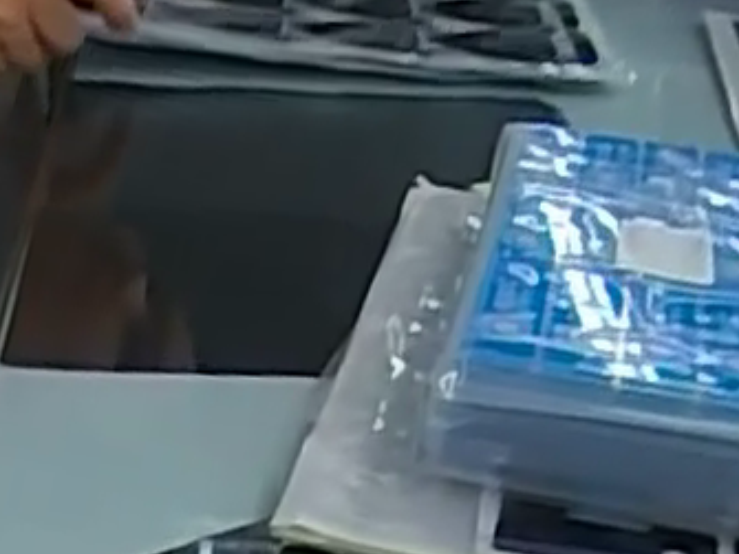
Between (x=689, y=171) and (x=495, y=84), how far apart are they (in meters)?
0.21

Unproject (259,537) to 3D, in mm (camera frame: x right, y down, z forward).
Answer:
(-31, 72, 436)

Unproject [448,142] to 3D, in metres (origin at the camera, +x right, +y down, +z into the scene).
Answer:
(0.040, -0.068, 0.797)

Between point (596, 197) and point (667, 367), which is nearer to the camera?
point (667, 367)

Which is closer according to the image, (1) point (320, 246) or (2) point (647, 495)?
(2) point (647, 495)

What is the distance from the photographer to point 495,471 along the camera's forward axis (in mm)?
443

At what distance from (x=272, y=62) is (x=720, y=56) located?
285 mm

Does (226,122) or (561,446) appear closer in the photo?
(561,446)

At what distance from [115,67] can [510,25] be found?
0.23m

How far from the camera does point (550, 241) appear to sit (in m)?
0.51

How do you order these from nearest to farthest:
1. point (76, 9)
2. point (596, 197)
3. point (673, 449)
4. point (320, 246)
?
1. point (673, 449)
2. point (596, 197)
3. point (76, 9)
4. point (320, 246)

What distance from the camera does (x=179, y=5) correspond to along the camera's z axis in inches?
32.91

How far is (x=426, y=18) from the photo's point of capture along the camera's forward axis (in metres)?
0.84

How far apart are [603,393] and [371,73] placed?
1.206 feet

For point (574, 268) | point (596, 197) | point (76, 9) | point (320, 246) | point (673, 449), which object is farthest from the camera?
point (320, 246)

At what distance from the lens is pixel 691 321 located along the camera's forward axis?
47.3 centimetres

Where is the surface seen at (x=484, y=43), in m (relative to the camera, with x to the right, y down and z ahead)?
(0.058, -0.118, 0.790)

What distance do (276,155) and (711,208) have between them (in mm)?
289

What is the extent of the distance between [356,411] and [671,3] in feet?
1.67

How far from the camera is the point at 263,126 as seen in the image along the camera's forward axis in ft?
2.49

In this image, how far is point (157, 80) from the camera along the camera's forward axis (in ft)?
2.45

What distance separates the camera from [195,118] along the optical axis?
0.75m

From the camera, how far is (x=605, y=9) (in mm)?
943
